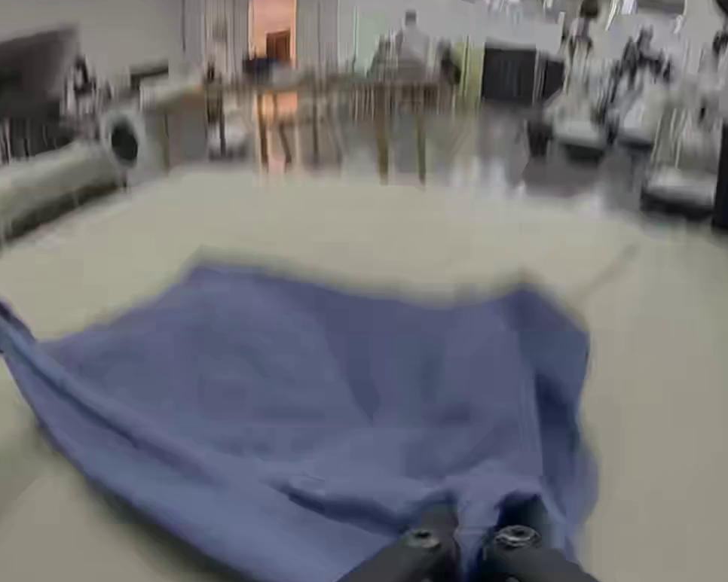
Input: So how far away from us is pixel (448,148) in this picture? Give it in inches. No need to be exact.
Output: 155 inches
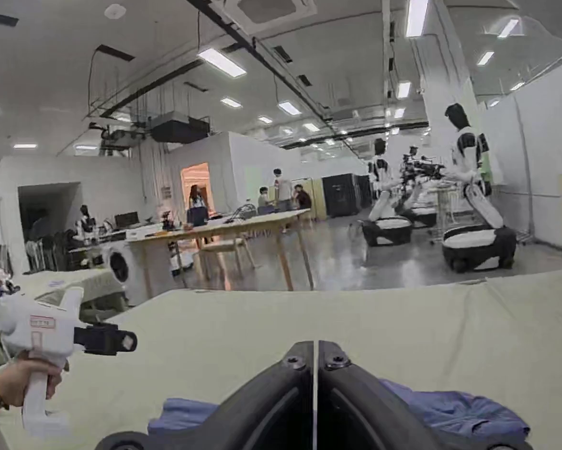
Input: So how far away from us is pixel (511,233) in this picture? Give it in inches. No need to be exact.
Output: 70 inches
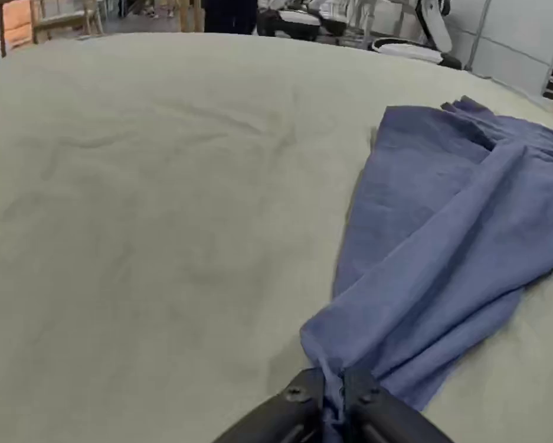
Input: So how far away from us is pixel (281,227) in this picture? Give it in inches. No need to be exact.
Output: 8 inches
